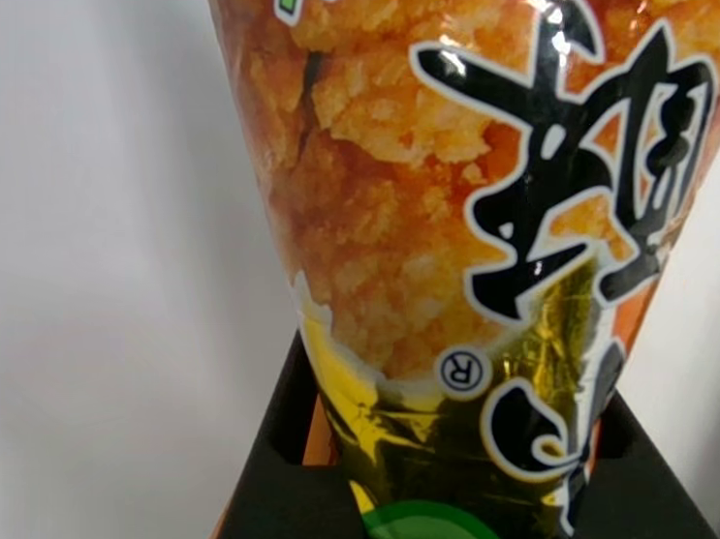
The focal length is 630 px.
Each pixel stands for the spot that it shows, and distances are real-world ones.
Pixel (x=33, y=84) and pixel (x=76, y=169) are 6 centimetres apart.
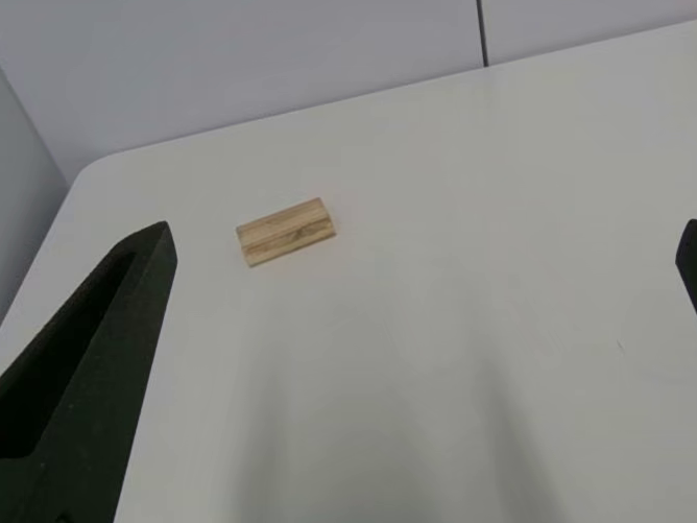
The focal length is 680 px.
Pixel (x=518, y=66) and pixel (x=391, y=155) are 16 centimetres apart.
